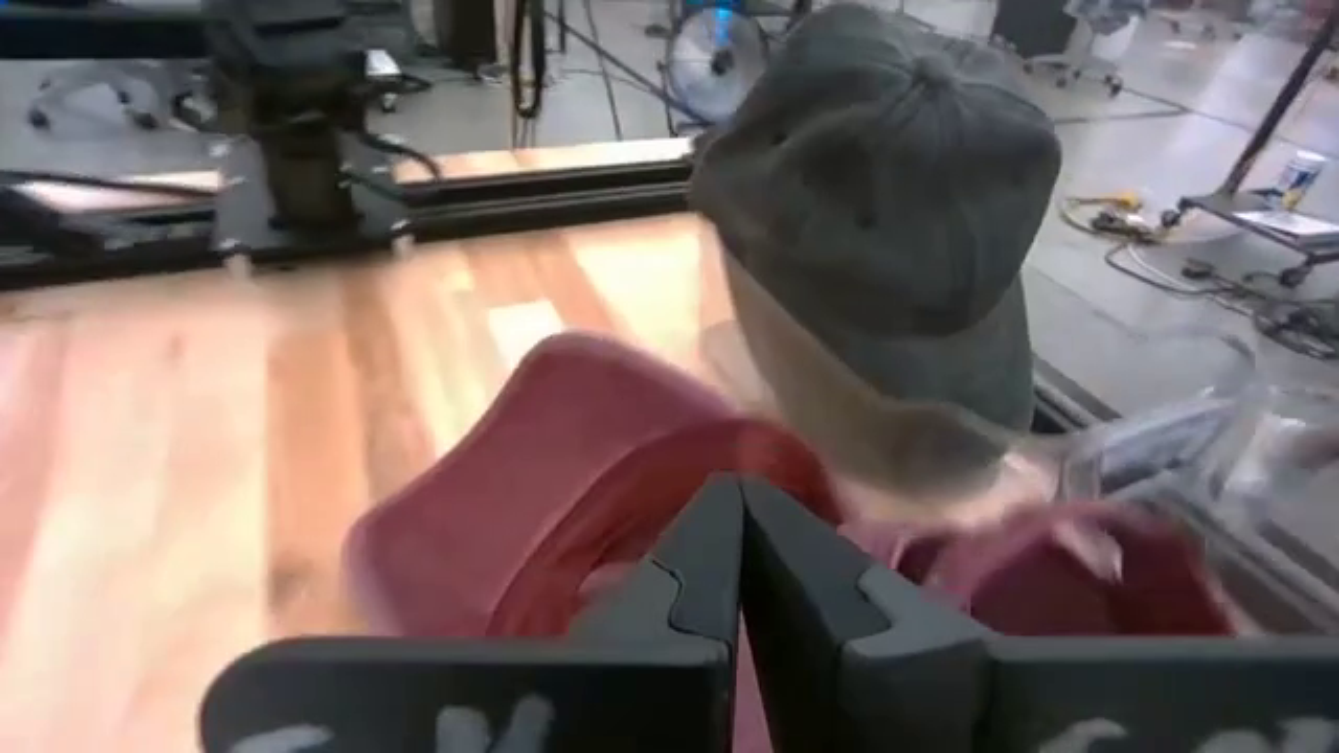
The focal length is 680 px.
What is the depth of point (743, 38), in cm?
347.8
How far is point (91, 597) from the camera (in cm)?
26.7
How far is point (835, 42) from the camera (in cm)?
27.7
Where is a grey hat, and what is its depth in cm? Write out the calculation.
Pixel: (875, 174)
Opposite edges: (697, 155), (1031, 242)
Size in the image = √((1031 − 697)² + (242 − 155)²) = 345 px
Actual size ≈ 15.8 cm
Depth = focal length × actual size / size in the image = 680 × 15.8 / 345 = 31.1 cm
